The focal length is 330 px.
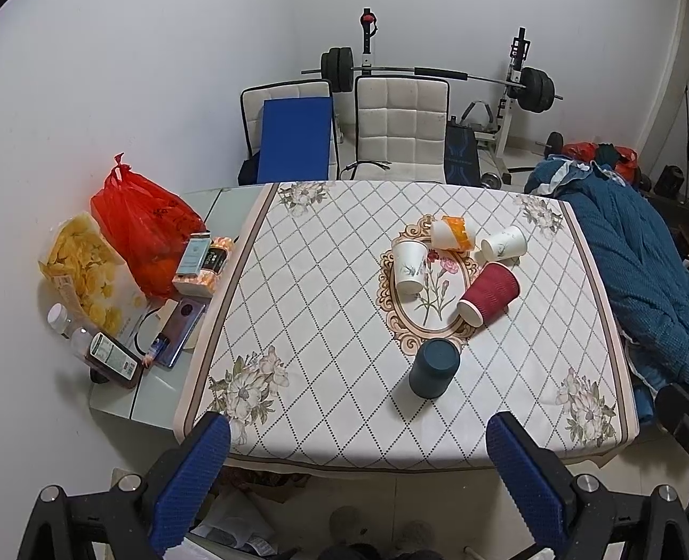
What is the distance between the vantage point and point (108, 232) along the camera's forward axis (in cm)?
56.8

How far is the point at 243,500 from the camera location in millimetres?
942

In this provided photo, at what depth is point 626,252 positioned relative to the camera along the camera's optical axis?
1.086 m

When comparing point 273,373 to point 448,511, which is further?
point 448,511

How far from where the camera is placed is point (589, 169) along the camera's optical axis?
56.31 inches

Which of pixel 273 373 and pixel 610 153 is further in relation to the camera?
pixel 610 153

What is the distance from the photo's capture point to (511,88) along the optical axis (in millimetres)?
1695

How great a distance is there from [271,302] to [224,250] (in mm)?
161

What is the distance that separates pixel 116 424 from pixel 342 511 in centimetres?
77.0

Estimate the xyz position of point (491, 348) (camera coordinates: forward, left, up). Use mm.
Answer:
(541, -267, -119)

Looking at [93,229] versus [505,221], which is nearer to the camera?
[93,229]

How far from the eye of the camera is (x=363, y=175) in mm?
1373

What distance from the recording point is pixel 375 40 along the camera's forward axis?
1774mm

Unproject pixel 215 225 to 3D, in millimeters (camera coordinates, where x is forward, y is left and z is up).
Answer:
(804, 336, 147)

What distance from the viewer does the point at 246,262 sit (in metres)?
0.708

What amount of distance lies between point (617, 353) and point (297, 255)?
2.414 ft

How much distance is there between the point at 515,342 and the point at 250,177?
120.5 centimetres

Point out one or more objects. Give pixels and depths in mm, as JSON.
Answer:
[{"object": "table", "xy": [300, 298], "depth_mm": 638}, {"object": "dark teal cup", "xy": [434, 368], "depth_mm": 424}, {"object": "red bag", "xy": [140, 223], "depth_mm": 593}, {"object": "red ribbed paper cup", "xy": [489, 294], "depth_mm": 534}, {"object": "orange-and-white cup", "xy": [453, 232], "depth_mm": 638}]
